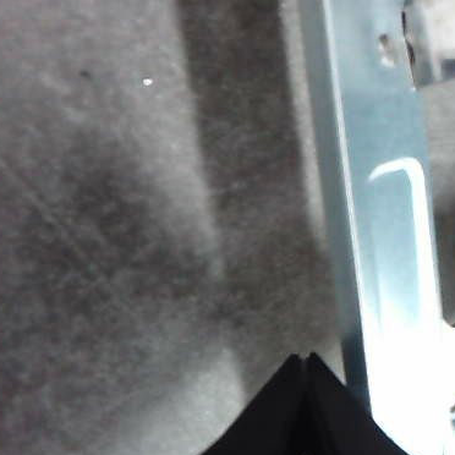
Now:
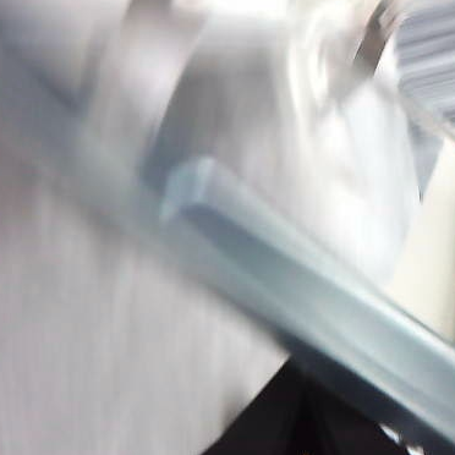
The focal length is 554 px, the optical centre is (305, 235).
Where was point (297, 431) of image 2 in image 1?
on the gripper
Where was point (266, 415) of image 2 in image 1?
on the gripper
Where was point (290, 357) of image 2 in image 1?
on the gripper
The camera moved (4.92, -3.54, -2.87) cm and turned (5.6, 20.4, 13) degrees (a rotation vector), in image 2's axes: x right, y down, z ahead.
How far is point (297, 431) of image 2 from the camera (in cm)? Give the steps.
In image 1: it moves with the camera, so can't triangulate
Depth by eye ≈ 10.3 cm
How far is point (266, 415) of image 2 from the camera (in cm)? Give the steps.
In image 1: it moves with the camera, so can't triangulate
Depth by eye ≈ 9.3 cm
